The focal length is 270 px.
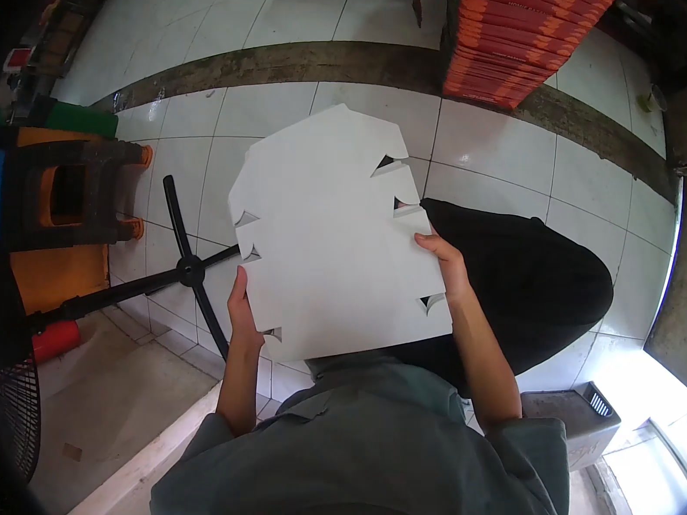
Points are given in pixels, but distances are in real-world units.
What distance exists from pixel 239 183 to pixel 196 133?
45.4cm

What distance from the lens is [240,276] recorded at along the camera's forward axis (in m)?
0.378

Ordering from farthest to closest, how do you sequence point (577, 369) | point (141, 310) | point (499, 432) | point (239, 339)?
point (141, 310) → point (577, 369) → point (239, 339) → point (499, 432)

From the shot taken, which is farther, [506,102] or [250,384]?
[506,102]

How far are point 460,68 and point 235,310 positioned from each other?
0.542 metres

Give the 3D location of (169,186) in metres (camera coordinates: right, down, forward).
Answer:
(-0.540, -0.213, 0.672)

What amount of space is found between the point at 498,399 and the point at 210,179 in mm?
800

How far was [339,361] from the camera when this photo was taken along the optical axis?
17.46 inches

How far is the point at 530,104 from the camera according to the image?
435mm

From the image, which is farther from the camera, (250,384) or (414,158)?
(414,158)

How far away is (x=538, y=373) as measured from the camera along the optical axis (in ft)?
1.745

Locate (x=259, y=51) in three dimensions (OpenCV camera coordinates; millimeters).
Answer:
(-255, -586, 568)

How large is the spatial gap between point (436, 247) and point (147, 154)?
942 millimetres

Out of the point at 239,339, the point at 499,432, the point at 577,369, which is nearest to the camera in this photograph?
the point at 499,432

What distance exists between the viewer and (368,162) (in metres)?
0.326

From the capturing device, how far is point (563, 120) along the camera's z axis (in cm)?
41.1

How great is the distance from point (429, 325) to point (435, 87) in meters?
0.508

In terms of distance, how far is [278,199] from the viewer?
0.371 m

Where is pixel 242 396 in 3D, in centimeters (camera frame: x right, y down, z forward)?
(-16.4, 22.1, 36.3)

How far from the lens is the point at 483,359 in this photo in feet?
1.018

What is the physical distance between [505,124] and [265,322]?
631 mm

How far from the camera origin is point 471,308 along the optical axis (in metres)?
0.323

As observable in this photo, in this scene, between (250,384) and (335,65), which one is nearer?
(250,384)
